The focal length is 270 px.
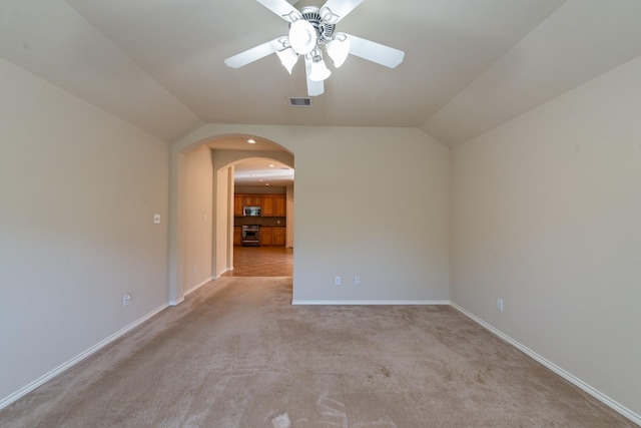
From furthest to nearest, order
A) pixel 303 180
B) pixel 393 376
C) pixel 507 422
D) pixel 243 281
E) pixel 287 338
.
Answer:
pixel 243 281 > pixel 303 180 > pixel 287 338 > pixel 393 376 > pixel 507 422

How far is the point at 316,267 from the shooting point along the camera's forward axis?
3.84 meters

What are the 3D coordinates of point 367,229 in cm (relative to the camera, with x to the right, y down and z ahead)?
(66, 21, 388)

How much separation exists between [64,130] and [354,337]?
124 inches

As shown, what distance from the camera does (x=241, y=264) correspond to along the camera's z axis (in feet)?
23.5

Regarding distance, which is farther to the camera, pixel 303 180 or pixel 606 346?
pixel 303 180

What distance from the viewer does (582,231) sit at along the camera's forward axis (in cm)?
201

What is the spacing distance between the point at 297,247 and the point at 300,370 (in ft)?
5.97

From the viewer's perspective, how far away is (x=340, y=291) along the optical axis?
3.85m

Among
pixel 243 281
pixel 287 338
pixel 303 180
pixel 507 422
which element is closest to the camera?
pixel 507 422

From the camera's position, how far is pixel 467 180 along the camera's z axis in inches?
138

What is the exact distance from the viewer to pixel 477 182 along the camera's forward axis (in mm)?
3283

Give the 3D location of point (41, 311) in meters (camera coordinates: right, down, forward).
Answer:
(-2.03, 0.71, 1.98)

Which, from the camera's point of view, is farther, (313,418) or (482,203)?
(482,203)

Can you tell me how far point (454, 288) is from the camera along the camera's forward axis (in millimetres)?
3787

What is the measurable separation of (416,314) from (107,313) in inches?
134

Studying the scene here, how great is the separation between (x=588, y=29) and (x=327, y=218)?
2940 mm

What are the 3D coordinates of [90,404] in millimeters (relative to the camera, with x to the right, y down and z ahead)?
(-1504, 1245, 1779)

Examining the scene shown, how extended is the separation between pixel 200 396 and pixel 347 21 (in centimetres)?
270

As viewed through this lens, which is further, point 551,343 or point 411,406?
point 551,343

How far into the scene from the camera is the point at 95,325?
249cm

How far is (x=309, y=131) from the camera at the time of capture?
12.6ft

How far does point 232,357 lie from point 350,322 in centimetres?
140
